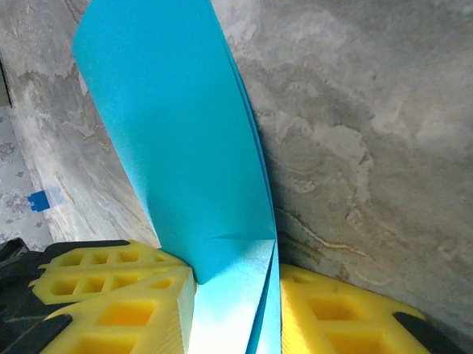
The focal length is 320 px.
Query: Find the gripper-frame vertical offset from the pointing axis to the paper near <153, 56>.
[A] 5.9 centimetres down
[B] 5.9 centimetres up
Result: B
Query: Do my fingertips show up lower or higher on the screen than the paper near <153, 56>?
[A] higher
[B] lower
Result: B
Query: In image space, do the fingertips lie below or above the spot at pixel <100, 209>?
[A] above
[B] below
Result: B
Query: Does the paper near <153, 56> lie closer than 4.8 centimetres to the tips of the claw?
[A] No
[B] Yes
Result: A
